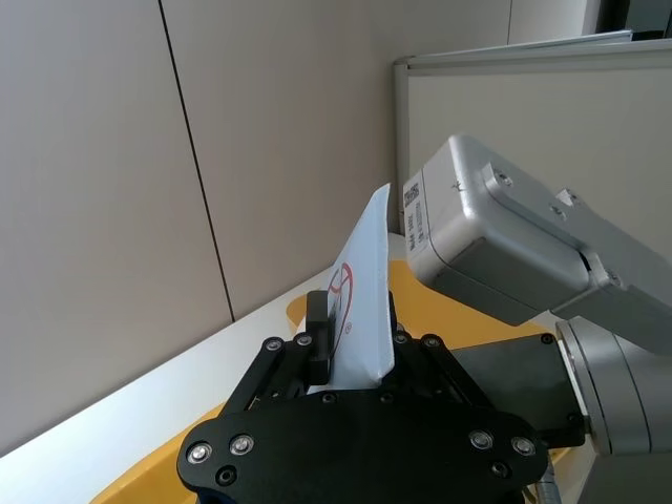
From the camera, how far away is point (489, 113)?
2.164 ft

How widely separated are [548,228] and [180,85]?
1.585 ft

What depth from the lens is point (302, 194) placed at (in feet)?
2.276

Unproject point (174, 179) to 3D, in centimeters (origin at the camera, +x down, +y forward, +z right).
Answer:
(-9.3, 51.4, -20.0)

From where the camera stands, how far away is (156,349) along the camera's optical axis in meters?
0.580

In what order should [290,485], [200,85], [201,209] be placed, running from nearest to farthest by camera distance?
1. [290,485]
2. [200,85]
3. [201,209]

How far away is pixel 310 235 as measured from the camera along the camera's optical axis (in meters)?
0.744

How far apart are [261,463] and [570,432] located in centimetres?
13.2

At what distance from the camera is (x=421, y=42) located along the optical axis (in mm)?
799

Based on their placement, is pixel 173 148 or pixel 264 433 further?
pixel 173 148

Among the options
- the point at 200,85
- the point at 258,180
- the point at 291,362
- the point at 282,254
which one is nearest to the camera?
the point at 291,362

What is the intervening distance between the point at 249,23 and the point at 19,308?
1.394 feet

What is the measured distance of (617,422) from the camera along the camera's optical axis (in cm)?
15.5

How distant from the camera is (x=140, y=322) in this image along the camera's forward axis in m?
0.546

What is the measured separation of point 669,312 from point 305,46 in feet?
1.936

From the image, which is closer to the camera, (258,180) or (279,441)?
(279,441)

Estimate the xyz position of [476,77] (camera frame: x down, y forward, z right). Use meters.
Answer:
(-0.278, 0.648, 0.223)

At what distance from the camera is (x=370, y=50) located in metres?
0.700

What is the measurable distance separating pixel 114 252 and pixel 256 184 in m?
0.217

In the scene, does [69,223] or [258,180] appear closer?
[69,223]

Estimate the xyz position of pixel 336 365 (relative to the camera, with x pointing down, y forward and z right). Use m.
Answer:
(0.041, 0.150, 0.001)

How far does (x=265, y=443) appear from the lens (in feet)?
0.344

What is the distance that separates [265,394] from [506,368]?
0.114m
